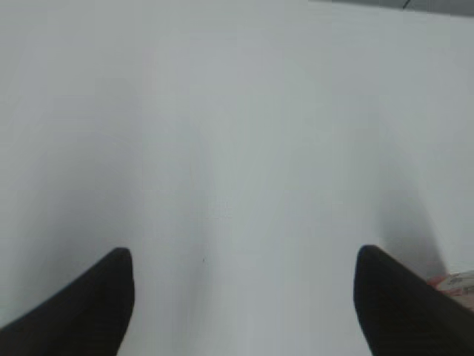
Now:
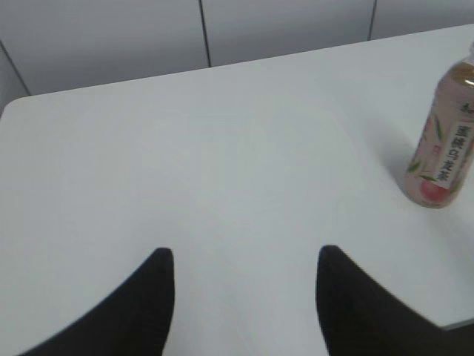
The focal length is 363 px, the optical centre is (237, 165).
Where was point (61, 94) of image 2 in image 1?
out of view
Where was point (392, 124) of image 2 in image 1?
[400, 177]
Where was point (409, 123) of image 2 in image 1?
[421, 180]
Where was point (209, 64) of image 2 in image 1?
out of view
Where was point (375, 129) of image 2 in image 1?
[377, 181]
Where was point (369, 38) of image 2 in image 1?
[392, 5]
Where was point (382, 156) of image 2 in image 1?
[379, 234]
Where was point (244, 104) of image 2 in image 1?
[202, 87]
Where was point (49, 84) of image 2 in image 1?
out of view
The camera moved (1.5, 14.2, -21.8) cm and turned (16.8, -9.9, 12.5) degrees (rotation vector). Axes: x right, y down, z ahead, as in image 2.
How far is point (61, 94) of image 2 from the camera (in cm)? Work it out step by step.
Match in image 1: out of view, so can't triangulate
Estimated depth: about 69.3 cm
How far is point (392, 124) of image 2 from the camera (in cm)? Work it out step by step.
Match in image 1: (400, 177)
Lens distortion: small
Without the rotation = (400, 177) rotated by (-16.8, 9.9, -12.5) degrees = (503, 245)
Disparity in y = 245 - 124 = 121 px
Pixels from centre = 245 - 165 = 80 px
Depth = (focal length * move down - pixels from centre * move ahead) / disparity = (363 * 14.2 - 80 * (-21.8)) / 121 = (5154.6 - (-1744)) / 121 = 6898.6 / 121 = 57.0 cm
